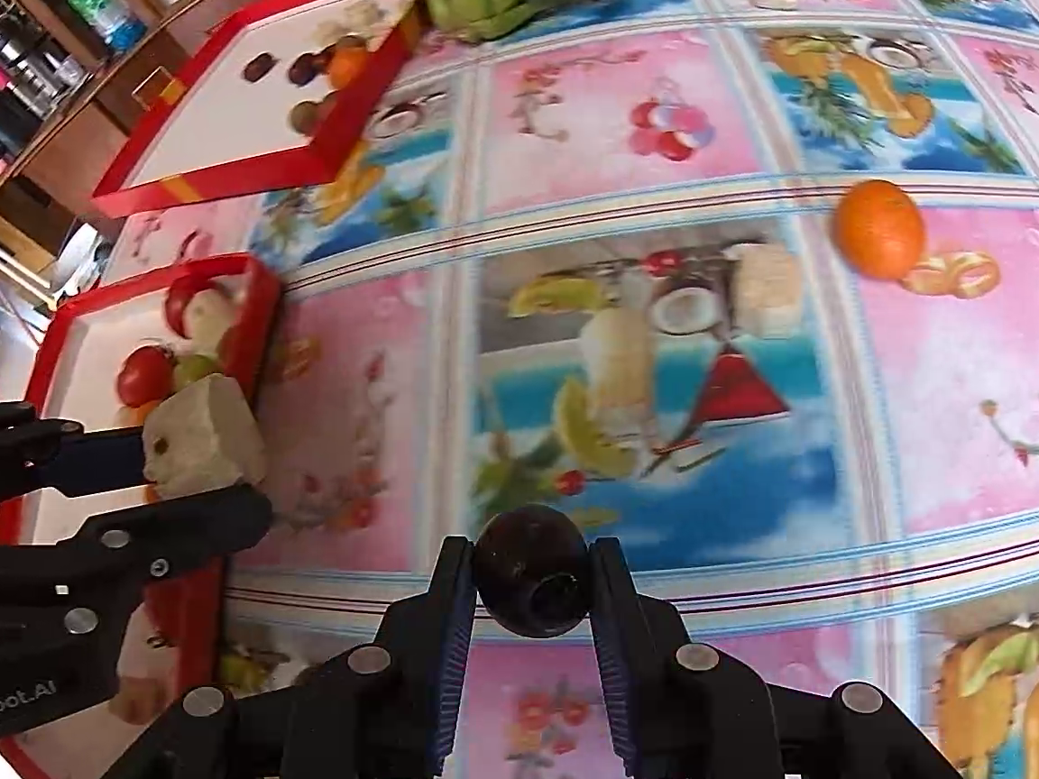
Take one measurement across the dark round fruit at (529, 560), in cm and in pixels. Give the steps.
Real size ~ 2.9 cm
Opposite edges: (514, 509), (552, 637)
Size in the image = sqrt((552 - 514)**2 + (637 - 509)**2) = 134 px
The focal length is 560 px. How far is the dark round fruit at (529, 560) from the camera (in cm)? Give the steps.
Depth = focal length * real size / size in the image = 560 * 2.9 / 134 = 12.1 cm
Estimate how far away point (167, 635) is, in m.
0.178
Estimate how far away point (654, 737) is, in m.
0.067
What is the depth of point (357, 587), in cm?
19.0
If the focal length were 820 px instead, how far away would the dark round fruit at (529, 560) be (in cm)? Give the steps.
Depth = focal length * real size / size in the image = 820 * 2.9 / 134 = 17.7 cm
